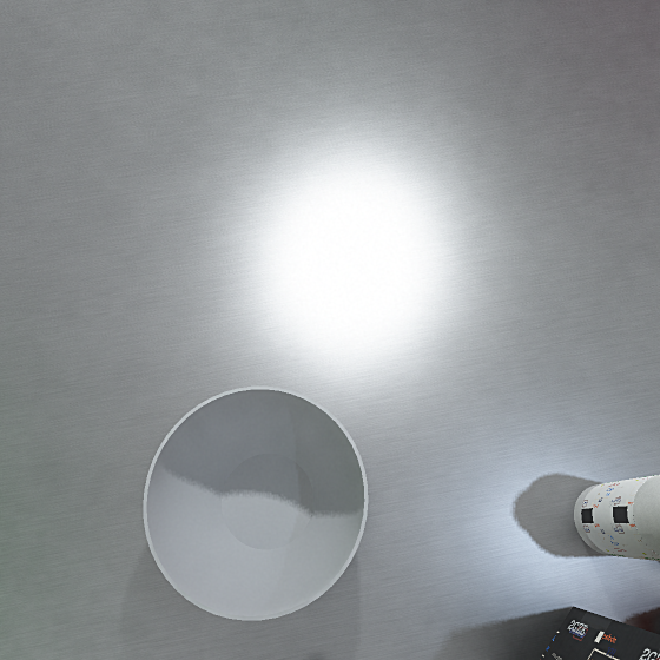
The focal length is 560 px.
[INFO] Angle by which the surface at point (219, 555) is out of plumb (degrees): 41 degrees
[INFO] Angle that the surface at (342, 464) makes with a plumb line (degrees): 27 degrees
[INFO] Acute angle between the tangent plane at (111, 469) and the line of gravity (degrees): 90 degrees
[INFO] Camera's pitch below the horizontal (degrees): 71 degrees
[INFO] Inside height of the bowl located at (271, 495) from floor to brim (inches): 3 in
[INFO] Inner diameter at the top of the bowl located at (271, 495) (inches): 6 in
